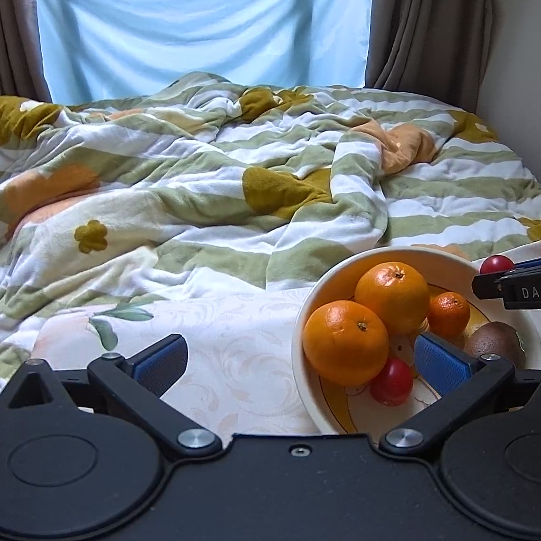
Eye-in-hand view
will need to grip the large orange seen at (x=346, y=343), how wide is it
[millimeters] about 56 mm
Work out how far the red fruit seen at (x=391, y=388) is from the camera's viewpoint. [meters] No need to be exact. about 0.21 m
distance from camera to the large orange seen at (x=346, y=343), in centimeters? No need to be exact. about 20 cm
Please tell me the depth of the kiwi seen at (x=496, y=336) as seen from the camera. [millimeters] about 217 mm
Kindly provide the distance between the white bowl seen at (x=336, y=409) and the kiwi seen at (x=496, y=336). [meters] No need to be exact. about 0.12 m
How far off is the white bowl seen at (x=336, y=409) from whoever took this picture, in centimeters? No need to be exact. about 22 cm
